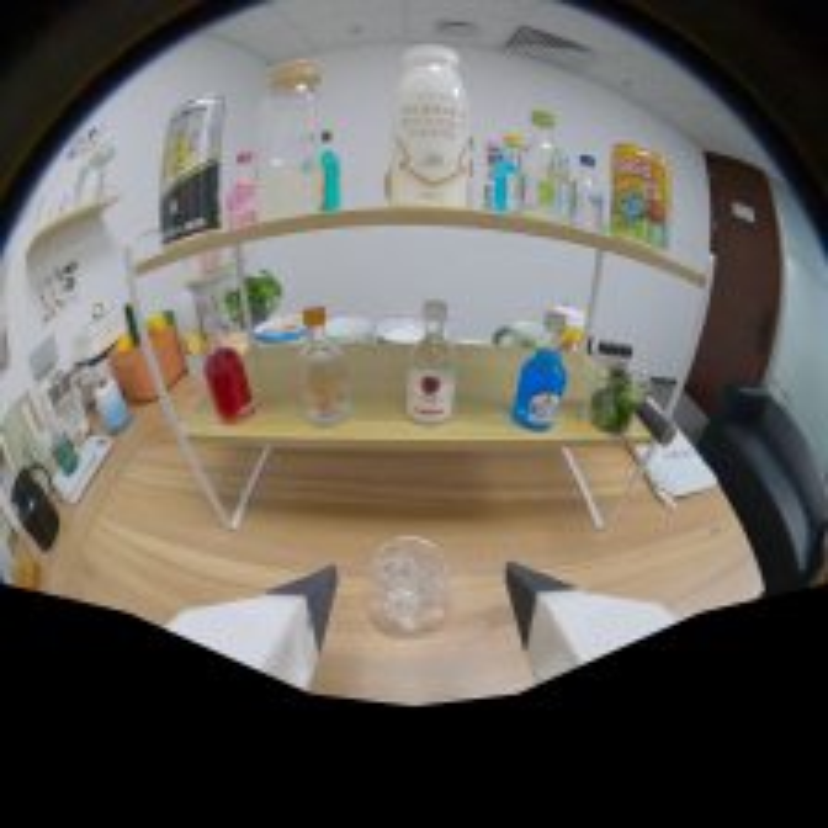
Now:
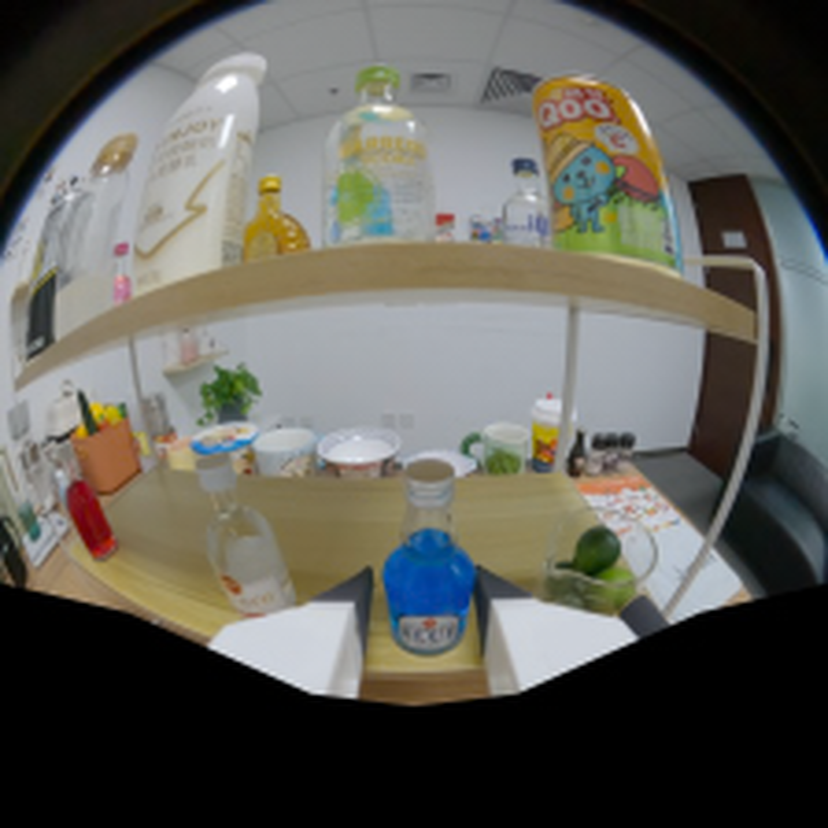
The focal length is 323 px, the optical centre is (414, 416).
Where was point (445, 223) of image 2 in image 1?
hidden
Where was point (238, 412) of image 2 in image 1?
[263, 314]
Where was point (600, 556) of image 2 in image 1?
[622, 379]
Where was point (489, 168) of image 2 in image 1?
[509, 102]
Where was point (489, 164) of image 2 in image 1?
[510, 104]
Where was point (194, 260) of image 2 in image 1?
[460, 195]
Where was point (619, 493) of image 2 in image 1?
hidden
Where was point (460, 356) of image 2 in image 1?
[471, 265]
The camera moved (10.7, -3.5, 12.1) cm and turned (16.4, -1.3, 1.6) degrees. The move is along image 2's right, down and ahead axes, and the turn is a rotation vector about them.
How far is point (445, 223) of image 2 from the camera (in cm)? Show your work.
In image 1: hidden, so can't triangulate
Depth by eye ~ 164.6 cm
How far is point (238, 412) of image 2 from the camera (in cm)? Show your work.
In image 1: (263, 314)
Lens distortion: too large to triangulate
Depth by eye ~ 128.0 cm
